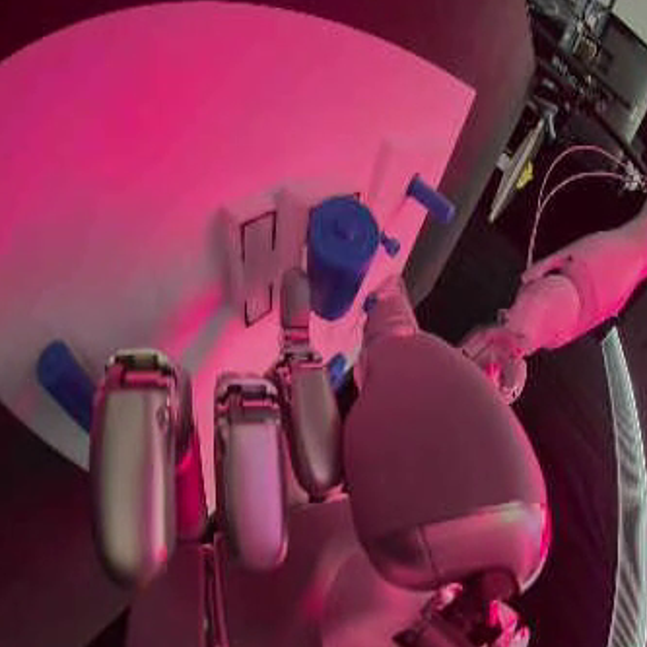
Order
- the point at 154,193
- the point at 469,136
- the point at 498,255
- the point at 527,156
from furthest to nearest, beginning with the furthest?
the point at 498,255, the point at 527,156, the point at 469,136, the point at 154,193

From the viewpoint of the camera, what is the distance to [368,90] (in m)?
0.124

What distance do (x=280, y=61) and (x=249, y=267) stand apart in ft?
0.240

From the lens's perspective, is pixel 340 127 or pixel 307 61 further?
pixel 340 127

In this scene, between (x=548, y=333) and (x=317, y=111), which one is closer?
(x=317, y=111)

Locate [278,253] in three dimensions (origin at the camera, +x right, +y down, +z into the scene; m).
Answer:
(-0.023, -0.028, 0.129)

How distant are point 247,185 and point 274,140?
20mm

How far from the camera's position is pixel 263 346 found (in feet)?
0.627

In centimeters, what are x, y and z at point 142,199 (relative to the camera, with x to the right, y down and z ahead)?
(-6.4, -3.6, 7.7)

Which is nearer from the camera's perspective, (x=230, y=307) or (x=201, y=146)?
(x=201, y=146)

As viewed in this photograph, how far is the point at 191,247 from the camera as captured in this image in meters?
0.104

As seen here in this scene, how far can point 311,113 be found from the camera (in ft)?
0.364

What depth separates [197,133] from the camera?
80 mm

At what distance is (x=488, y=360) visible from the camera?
1.121 feet

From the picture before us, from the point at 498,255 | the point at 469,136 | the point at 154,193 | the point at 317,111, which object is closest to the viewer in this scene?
the point at 154,193

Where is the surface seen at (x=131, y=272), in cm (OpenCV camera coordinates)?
(-7.5, -1.7, 8.7)

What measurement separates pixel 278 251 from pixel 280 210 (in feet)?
0.062

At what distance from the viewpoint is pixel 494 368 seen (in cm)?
32.8

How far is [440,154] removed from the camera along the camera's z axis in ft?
0.782

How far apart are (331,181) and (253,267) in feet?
0.205

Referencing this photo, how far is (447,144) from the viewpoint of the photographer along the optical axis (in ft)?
0.789

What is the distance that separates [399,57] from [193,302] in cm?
16.0

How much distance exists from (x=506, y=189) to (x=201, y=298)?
1.764 meters
